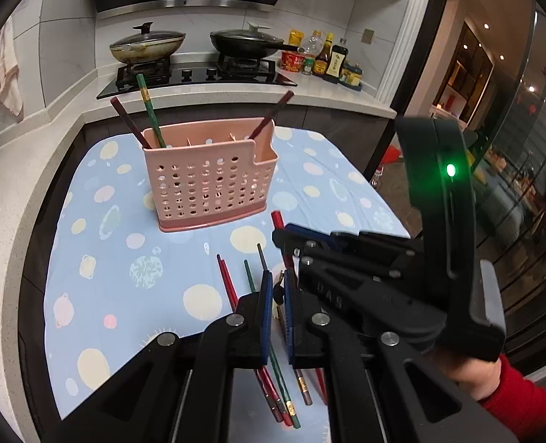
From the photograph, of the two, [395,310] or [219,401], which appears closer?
[219,401]

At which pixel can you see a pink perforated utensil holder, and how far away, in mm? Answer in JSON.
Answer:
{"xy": [209, 181], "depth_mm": 285}

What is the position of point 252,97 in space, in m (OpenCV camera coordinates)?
(-0.069, -0.406, 0.659)

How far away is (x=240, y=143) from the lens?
256mm

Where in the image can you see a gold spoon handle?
[281,277]

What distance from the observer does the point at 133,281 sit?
0.838 feet

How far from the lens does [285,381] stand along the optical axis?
216 mm

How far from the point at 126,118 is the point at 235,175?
16.4cm

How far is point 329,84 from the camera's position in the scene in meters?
0.954

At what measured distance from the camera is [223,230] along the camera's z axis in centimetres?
34.6

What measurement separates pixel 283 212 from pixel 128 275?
0.273 metres

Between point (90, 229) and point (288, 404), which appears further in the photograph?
point (90, 229)

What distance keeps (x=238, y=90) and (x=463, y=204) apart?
73.0cm

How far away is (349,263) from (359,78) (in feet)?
4.150

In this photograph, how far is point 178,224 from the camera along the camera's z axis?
0.321 meters

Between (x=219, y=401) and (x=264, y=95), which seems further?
(x=264, y=95)

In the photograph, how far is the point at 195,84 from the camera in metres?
0.631

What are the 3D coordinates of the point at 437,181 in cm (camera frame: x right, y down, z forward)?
(6.2, -1.5, 6.8)

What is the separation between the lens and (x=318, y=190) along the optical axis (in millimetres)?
457
